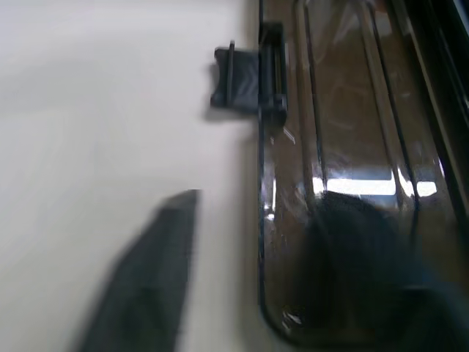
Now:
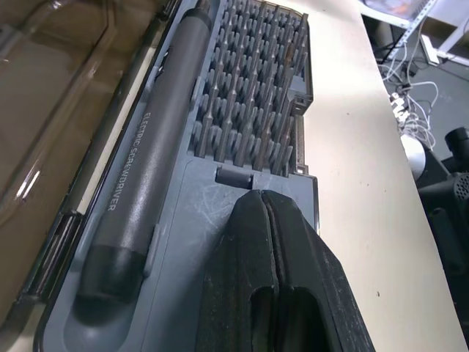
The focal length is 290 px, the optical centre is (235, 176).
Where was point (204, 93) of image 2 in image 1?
out of view
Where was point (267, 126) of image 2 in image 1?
out of view
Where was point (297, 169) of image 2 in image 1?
out of view
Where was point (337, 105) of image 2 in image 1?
out of view
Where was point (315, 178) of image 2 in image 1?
out of view
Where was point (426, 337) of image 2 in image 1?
out of view
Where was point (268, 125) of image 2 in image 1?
out of view
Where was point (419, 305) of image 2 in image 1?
out of view
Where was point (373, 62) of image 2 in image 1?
out of view
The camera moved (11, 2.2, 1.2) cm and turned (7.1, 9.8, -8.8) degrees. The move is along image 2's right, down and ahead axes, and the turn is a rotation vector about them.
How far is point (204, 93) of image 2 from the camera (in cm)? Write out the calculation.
Same point in image 1: out of view, so can't triangulate
Depth ~ 13.0 cm
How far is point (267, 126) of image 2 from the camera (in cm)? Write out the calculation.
Same point in image 1: out of view, so can't triangulate
Depth ~ 12.5 cm
